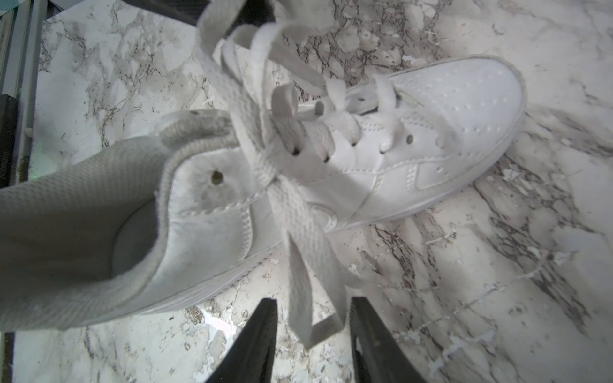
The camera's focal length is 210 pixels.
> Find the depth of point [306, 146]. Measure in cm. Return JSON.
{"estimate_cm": 8.0}
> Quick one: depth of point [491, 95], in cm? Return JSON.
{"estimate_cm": 11.2}
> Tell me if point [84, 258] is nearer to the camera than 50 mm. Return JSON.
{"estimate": false}
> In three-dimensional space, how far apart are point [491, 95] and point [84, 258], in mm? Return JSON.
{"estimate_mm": 232}
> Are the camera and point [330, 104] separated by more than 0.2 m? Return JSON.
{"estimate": false}
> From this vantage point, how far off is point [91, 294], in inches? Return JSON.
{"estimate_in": 3.1}
